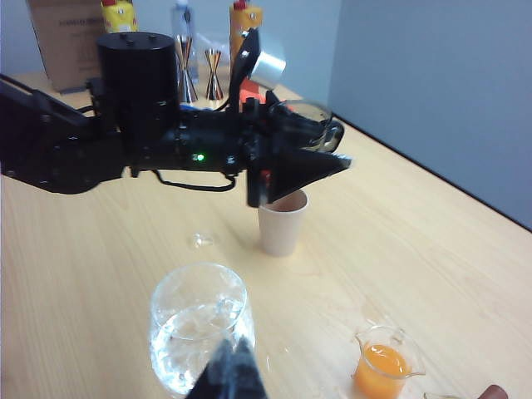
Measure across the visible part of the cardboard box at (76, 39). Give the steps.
Actual span: about 15.5 cm
Edges: (39, 49), (101, 34)
Apparent span = sqrt((101 - 39)^2 + (49 - 34)^2) = 64 px
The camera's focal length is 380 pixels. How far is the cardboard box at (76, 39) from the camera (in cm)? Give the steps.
Depth = focal length * actual span / apparent span = 380 * 15.5 / 64 = 92.0 cm
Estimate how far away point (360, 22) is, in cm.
231.0
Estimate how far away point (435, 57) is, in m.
1.93
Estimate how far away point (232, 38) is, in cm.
101.4
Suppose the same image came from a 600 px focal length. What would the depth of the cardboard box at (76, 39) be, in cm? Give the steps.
Depth = focal length * actual span / apparent span = 600 * 15.5 / 64 = 145.3 cm
